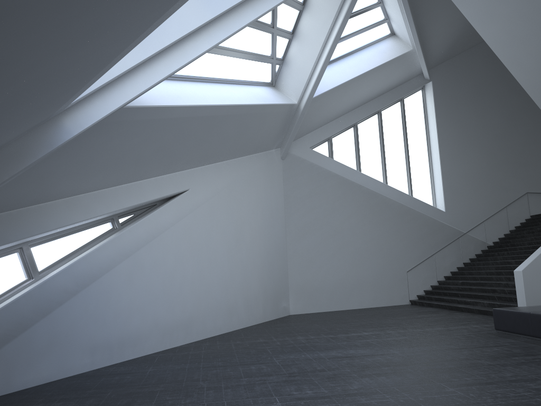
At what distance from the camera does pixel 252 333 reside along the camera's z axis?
11960mm

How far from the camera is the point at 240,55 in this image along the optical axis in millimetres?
12387

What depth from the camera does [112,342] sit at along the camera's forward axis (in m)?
8.58

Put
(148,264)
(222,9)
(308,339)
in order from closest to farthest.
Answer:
1. (222,9)
2. (148,264)
3. (308,339)

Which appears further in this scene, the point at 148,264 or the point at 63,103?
the point at 148,264

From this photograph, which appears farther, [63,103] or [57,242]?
[57,242]

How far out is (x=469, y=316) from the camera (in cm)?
1341

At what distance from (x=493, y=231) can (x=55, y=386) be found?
63.2 ft

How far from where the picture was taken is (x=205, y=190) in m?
12.2

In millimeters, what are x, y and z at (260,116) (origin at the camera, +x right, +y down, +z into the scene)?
(-282, -2507, 13517)

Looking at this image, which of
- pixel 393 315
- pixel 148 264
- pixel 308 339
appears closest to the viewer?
pixel 148 264

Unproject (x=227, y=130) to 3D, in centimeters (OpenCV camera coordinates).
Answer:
(-112, -189, 1231)

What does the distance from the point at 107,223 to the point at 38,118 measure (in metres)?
4.52

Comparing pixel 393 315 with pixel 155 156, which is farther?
pixel 393 315

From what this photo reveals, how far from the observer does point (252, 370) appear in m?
7.45

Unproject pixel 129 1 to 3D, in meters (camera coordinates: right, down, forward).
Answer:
(-0.82, -1.17, 2.72)

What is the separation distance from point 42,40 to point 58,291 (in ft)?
20.6

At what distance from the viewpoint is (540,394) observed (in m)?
5.39

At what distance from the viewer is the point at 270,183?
16.0m

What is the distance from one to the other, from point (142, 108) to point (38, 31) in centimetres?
660

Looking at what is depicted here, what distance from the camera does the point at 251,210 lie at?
14431 millimetres

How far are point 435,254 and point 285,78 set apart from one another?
32.1ft

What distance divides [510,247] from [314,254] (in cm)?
844
